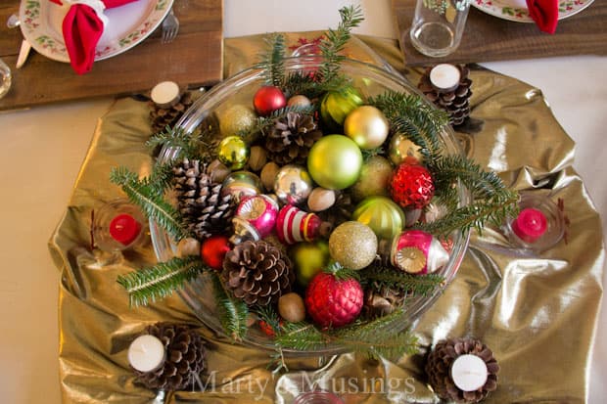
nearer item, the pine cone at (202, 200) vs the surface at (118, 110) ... The pine cone at (202, 200).
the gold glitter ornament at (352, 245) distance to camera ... 29.2 inches.
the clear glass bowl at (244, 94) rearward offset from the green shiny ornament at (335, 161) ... 5.7 inches.
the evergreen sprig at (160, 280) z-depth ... 29.0 inches.
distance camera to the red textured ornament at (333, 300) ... 29.0 inches.
